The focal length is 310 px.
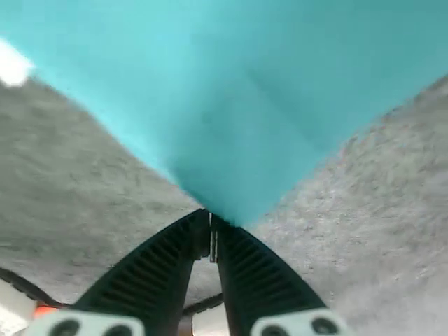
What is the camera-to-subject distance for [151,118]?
0.416 ft

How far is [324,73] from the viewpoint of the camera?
118 mm

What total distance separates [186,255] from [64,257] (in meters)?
0.12

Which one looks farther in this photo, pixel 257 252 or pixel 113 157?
pixel 113 157

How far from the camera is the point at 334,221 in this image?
18.3 centimetres

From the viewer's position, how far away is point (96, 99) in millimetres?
119

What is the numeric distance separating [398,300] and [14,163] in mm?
296

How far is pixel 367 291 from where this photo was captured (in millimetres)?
254

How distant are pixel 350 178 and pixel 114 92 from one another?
4.57 inches

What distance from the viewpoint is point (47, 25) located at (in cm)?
10.0

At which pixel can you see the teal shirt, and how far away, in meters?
[231,105], 0.125 meters

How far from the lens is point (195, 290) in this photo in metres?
0.23

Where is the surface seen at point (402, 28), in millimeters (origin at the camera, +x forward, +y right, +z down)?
(109, 59, -48)

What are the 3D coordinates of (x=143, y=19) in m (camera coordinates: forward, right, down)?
(0.101, -0.028, -0.048)

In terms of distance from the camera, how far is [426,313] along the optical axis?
300 mm

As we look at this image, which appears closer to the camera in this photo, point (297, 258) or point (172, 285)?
point (172, 285)

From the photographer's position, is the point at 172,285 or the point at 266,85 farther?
the point at 266,85
